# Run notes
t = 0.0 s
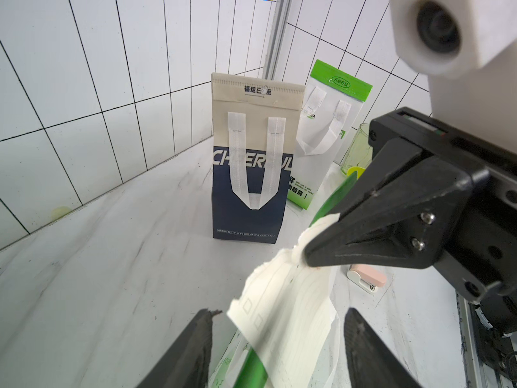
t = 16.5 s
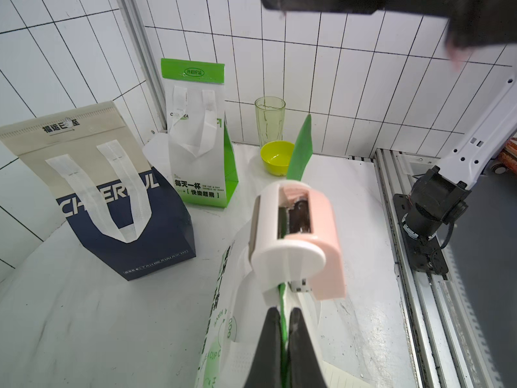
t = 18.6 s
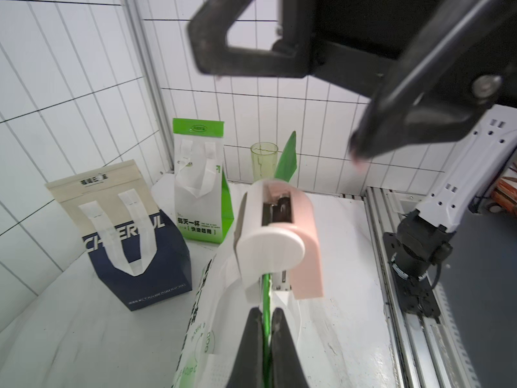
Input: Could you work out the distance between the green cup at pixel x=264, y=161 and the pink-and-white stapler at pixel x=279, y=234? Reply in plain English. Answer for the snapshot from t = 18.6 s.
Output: Roughly 593mm in a straight line.
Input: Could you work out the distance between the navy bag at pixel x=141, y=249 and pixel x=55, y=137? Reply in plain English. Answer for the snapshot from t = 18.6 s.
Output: It's about 329mm.
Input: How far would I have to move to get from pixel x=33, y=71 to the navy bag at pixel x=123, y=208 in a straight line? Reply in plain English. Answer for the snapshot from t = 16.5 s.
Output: That's roughly 332mm.
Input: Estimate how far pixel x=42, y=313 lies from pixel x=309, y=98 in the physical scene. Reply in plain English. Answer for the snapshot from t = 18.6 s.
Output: 755mm
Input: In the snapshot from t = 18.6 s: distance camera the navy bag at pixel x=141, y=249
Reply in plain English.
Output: Approximately 366mm.
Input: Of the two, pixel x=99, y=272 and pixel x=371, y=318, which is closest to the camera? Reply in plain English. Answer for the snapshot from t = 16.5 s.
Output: Pixel x=371, y=318 is the nearer one.
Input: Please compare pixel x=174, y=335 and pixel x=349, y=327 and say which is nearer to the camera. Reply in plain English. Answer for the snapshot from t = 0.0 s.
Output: Pixel x=349, y=327 is closer to the camera.
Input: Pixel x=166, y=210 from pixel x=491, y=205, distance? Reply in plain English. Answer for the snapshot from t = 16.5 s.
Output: The distance is about 745mm.
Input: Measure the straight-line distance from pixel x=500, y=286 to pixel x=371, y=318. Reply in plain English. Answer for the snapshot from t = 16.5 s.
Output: I get 271mm.
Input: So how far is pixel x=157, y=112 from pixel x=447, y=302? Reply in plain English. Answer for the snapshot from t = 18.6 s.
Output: ~904mm
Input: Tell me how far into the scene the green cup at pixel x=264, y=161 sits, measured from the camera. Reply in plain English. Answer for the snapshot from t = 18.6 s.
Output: 660mm, roughly.
